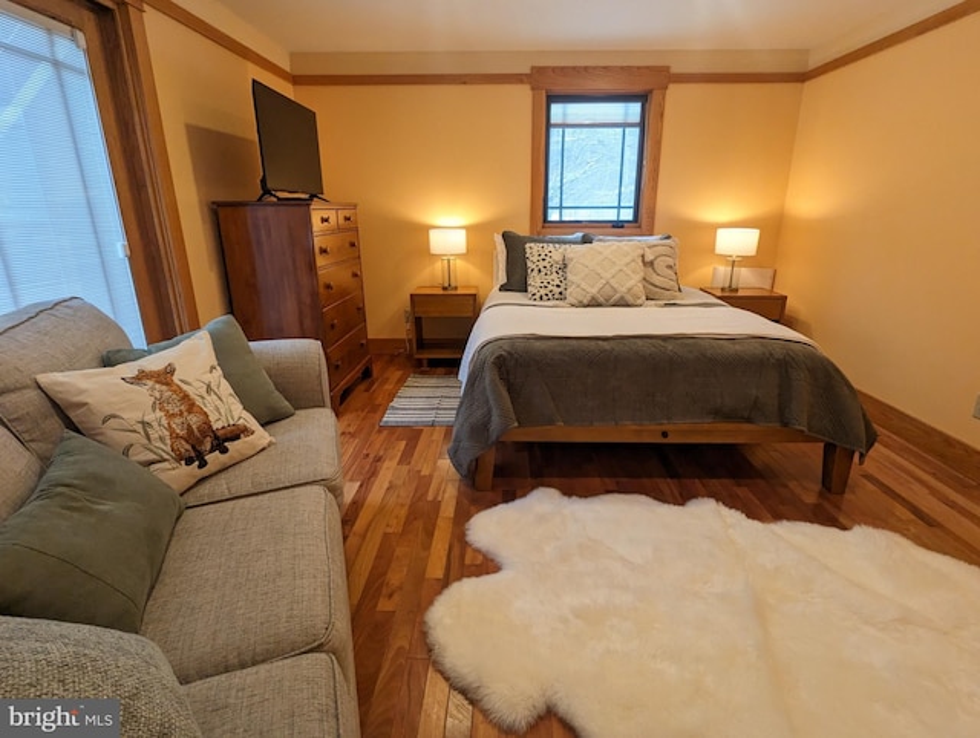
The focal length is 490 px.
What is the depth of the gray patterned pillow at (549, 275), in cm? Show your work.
Opposite edges: (547, 242), (547, 301)
Actual size: about 38.0 cm
Size in the image = 301 - 242 = 59 px
Distance from the camera = focal length * actual size / size in the image = 490 * 38.0 / 59 = 315.6 cm
